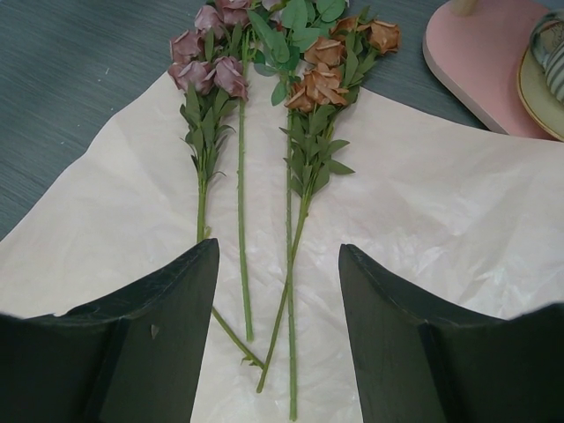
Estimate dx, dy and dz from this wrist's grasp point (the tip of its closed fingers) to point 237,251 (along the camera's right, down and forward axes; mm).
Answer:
(-45, 24, 210)

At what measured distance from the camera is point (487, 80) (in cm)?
39.6

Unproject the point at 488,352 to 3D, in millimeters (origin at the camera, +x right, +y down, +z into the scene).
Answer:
(28, 20, 47)

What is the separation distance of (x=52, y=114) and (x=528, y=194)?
1.816 feet

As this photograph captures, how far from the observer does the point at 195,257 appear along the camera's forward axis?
12.0cm

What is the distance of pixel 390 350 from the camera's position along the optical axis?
0.080 meters

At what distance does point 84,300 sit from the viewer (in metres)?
0.341

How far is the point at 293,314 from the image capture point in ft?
1.078

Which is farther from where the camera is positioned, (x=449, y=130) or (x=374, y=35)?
(x=374, y=35)

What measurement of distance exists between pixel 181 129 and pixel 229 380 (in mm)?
285

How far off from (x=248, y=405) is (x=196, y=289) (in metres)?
0.241

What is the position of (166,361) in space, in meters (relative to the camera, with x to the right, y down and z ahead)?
(-0.029, 0.038, 0.086)

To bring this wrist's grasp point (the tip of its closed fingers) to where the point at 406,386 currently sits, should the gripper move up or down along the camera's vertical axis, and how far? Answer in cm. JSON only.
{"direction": "down", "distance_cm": 1.9}

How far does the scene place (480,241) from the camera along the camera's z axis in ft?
1.082

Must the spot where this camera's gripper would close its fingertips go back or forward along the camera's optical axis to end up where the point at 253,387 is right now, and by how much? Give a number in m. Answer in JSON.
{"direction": "forward", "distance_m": 0.161}

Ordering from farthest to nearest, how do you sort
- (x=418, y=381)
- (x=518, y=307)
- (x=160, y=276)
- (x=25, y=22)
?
(x=25, y=22) → (x=518, y=307) → (x=160, y=276) → (x=418, y=381)

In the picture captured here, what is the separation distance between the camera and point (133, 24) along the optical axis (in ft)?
1.624

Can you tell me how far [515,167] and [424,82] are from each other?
16.0 centimetres

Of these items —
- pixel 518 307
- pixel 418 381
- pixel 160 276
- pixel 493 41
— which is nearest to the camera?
pixel 418 381

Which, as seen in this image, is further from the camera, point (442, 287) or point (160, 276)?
point (442, 287)

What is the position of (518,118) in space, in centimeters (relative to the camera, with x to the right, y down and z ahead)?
(25.8, -10.2, 37.5)

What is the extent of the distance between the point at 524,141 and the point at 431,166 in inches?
3.69

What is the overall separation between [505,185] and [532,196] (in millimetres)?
25

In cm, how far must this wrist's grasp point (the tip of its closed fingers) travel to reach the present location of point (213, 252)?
2.7

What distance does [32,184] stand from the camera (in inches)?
15.72

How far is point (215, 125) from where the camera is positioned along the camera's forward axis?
397mm

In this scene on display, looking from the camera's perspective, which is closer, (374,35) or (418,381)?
(418,381)
